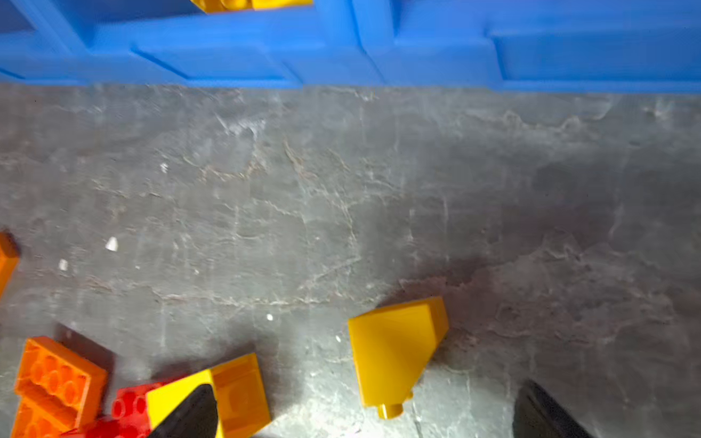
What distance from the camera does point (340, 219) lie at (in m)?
0.175

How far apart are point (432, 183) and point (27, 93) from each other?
334 millimetres

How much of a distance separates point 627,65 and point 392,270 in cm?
10.9

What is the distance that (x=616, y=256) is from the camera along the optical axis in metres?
0.130

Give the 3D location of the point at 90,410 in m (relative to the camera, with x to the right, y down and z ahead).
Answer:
(-0.147, 0.102, 0.214)

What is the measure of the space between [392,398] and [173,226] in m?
0.159

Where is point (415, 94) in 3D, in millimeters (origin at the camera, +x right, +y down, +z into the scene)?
(31, -55, 165)

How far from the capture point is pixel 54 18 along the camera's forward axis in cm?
16.8

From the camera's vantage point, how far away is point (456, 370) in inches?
5.84

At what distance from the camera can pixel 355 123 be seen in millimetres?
176

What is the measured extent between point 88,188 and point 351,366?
0.215 meters

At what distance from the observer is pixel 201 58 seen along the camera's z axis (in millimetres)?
159

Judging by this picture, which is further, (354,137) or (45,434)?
(45,434)

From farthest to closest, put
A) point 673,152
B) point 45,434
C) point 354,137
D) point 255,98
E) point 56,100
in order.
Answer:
point 56,100 → point 45,434 → point 255,98 → point 354,137 → point 673,152

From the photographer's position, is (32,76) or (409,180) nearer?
(409,180)

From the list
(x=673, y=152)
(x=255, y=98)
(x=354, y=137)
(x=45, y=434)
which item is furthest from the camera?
(x=45, y=434)

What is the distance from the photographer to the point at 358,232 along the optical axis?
0.170m

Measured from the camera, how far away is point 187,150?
0.218 m

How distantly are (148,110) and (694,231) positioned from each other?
11.19 inches

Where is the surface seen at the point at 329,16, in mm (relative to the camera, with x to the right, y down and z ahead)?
(-7, -61, 113)

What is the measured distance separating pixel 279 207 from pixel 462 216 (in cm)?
9.3

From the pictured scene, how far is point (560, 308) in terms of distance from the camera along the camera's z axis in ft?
0.445
